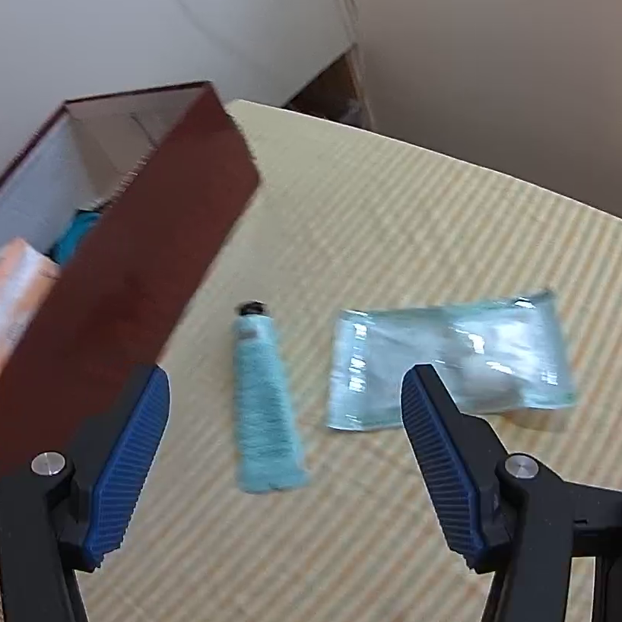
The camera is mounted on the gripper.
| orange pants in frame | nope |
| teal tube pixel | (266,400) |
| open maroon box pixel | (129,286) |
